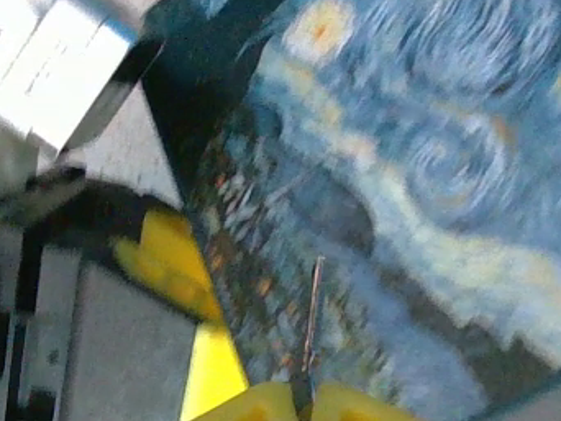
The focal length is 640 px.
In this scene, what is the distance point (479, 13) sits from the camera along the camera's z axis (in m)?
0.158

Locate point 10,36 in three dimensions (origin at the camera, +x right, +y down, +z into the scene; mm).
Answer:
(-69, -44, 163)

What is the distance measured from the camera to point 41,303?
0.576ft

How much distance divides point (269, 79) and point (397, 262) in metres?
0.071

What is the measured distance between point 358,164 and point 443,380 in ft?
0.186

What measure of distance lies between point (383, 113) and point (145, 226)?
0.092 meters

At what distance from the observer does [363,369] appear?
145 millimetres

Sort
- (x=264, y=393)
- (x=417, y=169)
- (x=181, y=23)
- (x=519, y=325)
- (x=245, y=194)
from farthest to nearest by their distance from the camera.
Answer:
(x=181, y=23)
(x=245, y=194)
(x=417, y=169)
(x=519, y=325)
(x=264, y=393)

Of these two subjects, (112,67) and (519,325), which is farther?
(112,67)

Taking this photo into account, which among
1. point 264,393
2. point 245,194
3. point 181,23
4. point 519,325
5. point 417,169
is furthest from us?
point 181,23

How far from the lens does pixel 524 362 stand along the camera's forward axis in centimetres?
12.7

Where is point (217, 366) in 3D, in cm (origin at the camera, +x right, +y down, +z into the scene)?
(-1.7, 4.2, 17.8)

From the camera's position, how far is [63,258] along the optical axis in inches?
6.73

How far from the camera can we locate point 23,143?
198mm

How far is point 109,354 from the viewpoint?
0.570 ft

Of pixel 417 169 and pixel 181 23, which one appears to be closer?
pixel 417 169

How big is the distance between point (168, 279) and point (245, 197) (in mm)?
33

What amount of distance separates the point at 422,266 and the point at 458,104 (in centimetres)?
4.1

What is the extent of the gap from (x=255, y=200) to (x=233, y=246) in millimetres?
14

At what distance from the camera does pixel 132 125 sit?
1.083ft

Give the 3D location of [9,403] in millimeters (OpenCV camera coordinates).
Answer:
(-76, 54, 183)

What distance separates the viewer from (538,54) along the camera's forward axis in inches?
5.76

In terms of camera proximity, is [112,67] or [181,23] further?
[181,23]
